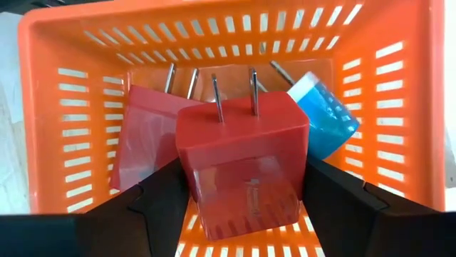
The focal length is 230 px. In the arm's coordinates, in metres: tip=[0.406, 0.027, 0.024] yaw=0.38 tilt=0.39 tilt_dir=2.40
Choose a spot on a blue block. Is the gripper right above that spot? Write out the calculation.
Blue block: at (324, 118)
Where the gripper would land: (249, 167)
Offset right in the picture ≈ 0.033 m
Offset up in the picture ≈ 0.023 m
Picture right, in the arm's axes = (cos(yaw), sin(yaw)) = (cos(0.38), sin(0.38)) = (0.929, 0.371)
Picture up, in the arm's axes = (-sin(yaw), cos(yaw)) = (-0.371, 0.929)
Move = offset right × picture right + offset up × picture up = 0.033 × (0.929, 0.371) + 0.023 × (-0.371, 0.929) = (0.022, 0.034) m
New position = tip + move = (0.406, 0.027) + (0.022, 0.034) = (0.428, 0.061) m
Distance to move = √(0.022² + 0.034²) = 0.040 m
Lined up (within 0.02 m)? 0.040 ≥ 0.02, so no
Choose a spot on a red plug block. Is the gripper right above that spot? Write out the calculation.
Red plug block: at (242, 164)
Where the gripper would land: (249, 167)
Offset right in the picture ≈ 0.000 m
Offset up in the picture ≈ 0.005 m
Picture right, in the arm's axes = (cos(yaw), sin(yaw)) = (cos(0.38), sin(0.38)) = (0.929, 0.371)
Picture up, in the arm's axes = (-sin(yaw), cos(yaw)) = (-0.371, 0.929)
Move = offset right × picture right + offset up × picture up = 0.000 × (0.929, 0.371) + 0.005 × (-0.371, 0.929) = (-0.002, 0.005) m
New position = tip + move = (0.406, 0.027) + (-0.002, 0.005) = (0.404, 0.032) m
Distance to move = √((-0.002)² + 0.005²) = 0.005 m
Lined up (within 0.02 m)? 0.005 < 0.02, so yes
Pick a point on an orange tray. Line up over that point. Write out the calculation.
Orange tray: at (214, 22)
Where the gripper would land: (249, 167)
Offset right in the picture ≈ -0.013 m
Offset up in the picture ≈ 0.062 m
Picture right, in the arm's axes = (cos(yaw), sin(yaw)) = (cos(0.38), sin(0.38)) = (0.929, 0.371)
Picture up, in the arm's axes = (-sin(yaw), cos(yaw)) = (-0.371, 0.929)
Move = offset right × picture right + offset up × picture up = -0.013 × (0.929, 0.371) + 0.062 × (-0.371, 0.929) = (-0.035, 0.053) m
New position = tip + move = (0.406, 0.027) + (-0.035, 0.053) = (0.371, 0.080) m
Distance to move = √((-0.035)² + 0.053²) = 0.064 m
Lined up before moving (within 0.02 m)? 0.064 ≥ 0.02, so no
